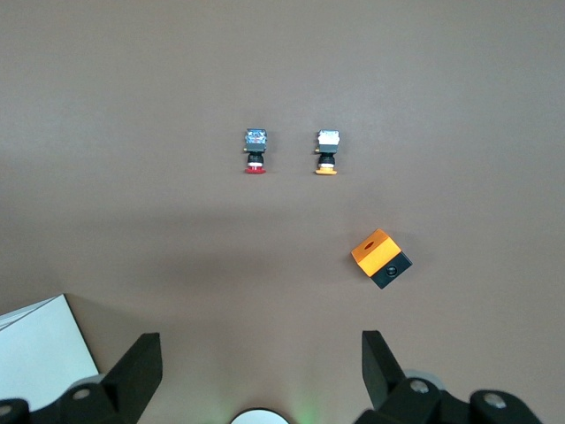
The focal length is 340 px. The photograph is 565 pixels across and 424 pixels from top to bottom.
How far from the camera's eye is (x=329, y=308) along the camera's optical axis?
0.684 m

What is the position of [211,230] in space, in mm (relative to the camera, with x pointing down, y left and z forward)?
(36, 137, 666)

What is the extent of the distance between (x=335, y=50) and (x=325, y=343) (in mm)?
564

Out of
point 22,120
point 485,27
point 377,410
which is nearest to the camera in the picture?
point 377,410

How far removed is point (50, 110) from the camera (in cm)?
63.8

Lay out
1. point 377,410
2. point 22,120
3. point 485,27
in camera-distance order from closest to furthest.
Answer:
1. point 377,410
2. point 485,27
3. point 22,120

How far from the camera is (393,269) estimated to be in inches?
23.22

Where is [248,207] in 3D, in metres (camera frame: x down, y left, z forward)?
(-0.008, 0.066, 0.656)

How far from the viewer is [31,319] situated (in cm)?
59.9

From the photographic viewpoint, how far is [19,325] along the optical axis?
1.887ft

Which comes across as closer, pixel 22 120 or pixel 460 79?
pixel 460 79

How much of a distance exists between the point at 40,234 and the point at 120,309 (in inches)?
8.58

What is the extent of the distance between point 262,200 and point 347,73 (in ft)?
0.906

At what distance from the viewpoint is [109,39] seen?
0.614 meters

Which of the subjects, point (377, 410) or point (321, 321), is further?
point (321, 321)

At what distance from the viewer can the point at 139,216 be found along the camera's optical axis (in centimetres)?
66.6

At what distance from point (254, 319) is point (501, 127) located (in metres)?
0.595

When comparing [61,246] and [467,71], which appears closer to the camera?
[467,71]

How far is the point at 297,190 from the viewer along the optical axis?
648 millimetres

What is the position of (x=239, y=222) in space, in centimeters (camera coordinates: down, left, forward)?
(2.1, 8.4, 66.2)

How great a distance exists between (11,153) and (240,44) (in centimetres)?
48.6

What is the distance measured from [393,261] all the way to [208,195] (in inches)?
14.11

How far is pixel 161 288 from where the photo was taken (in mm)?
689
